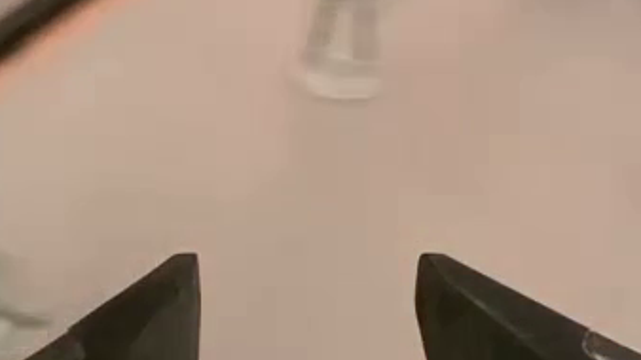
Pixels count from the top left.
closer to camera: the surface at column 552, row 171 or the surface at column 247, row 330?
The nearer one is the surface at column 247, row 330.
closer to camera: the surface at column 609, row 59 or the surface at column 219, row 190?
The nearer one is the surface at column 219, row 190.
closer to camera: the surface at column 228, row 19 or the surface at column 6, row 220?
The nearer one is the surface at column 6, row 220.
